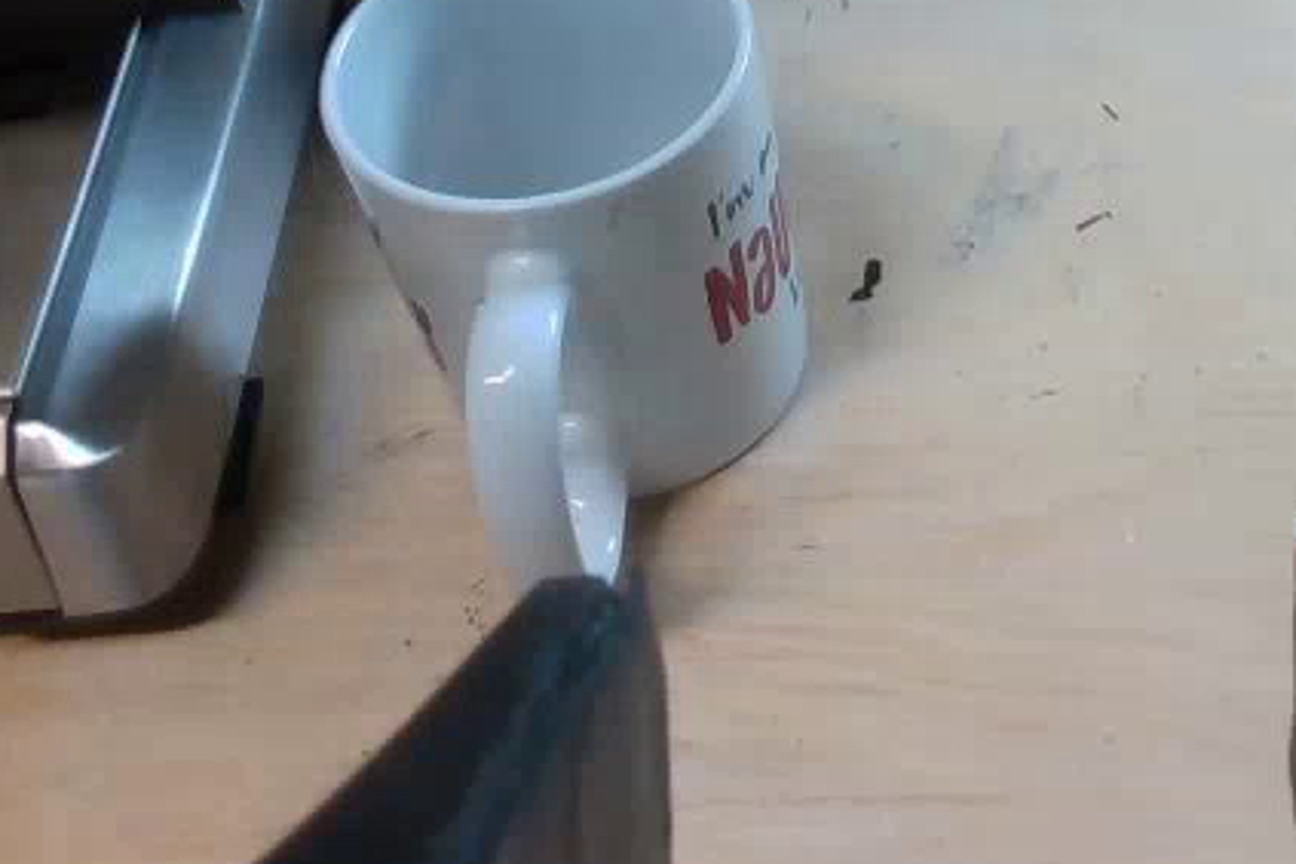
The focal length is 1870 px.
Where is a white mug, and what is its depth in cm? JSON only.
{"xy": [543, 99], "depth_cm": 40.5}
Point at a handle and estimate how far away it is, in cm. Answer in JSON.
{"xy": [549, 482], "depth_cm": 32.2}
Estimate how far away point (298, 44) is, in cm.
45.3
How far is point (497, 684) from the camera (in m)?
0.10
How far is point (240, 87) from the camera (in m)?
0.42
